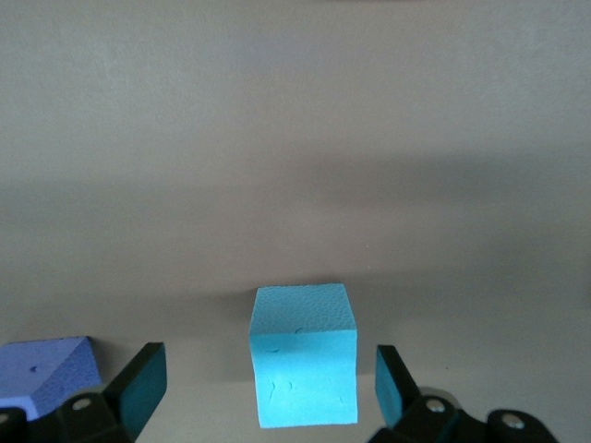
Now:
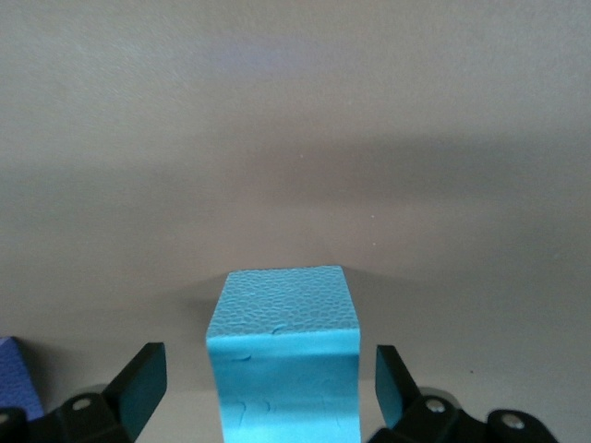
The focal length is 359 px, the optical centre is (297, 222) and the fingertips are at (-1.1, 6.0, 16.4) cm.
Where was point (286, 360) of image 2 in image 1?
[305, 352]
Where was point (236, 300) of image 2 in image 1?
[267, 309]
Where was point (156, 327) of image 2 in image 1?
[201, 327]
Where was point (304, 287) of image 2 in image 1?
[316, 299]
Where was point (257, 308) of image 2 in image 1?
[282, 315]
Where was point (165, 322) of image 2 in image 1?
[208, 324]
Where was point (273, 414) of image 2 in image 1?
[294, 392]
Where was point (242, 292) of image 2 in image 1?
[270, 303]
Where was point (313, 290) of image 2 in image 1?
[323, 302]
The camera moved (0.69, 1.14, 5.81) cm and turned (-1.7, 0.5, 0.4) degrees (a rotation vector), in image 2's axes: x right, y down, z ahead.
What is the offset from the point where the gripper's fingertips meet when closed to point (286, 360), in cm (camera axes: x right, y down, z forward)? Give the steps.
Same point in image 1: (305, 352)
Lens distortion: small
With the camera's turn undone = (305, 352) rotated by (1.7, -0.5, -0.4) degrees = (303, 340)
Parallax in y = 340 - 360 = -20 px
Pixels from centre = 340 - 222 = 118 px
Depth = (focal length * move down - pixels from centre * move ahead) / parallax = (359 * 1.14 - 118 * 5.81) / (-20) = (409.26 - 685.58) / (-20) = -276.32 / (-20) = 13.8 cm
Right of the camera = (x - centre x) * depth / focal length = (286 - 297) * 13.8 / 359 = -0.4 cm
Down from the camera = (y - centre y) * depth / focal length = (360 - 222) * 13.8 / 359 = 5.3 cm
From the fingertips = (right, down, depth) - fingertips = (-0.4, 5.3, 13.8) - (-1.1, 6.0, 16.4) = (0.7, -0.7, -2.6) cm
Between the fingers? yes
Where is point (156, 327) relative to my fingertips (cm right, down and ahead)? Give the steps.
Same point in image 1: (201, 327)
Lens distortion: small
With the camera's turn undone = (201, 327) rotated by (1.7, -0.5, -0.4) degrees = (199, 316)
Parallax in x = 199 - 156 = 43 px
Pixels from centre = 199 - 297 = -98 px
Depth = (focal length * move right - pixels from centre * move ahead) / parallax = (359 * 0.69 - (-98) * 5.81) / 43 = (247.71 - (-569.38)) / 43 = 817.09 / 43 = 19.0 cm
Right of the camera = (x - centre x) * depth / focal length = (156 - 297) * 19.0 / 359 = -7.5 cm
Down from the camera = (y - centre y) * depth / focal length = (327 - 222) * 19.0 / 359 = 5.6 cm
From the fingertips = (right, down, depth) - fingertips = (-7.5, 5.6, 19.0) - (-1.1, 6.0, 16.4) = (-6.4, -0.4, 2.6) cm
Between the fingers? no
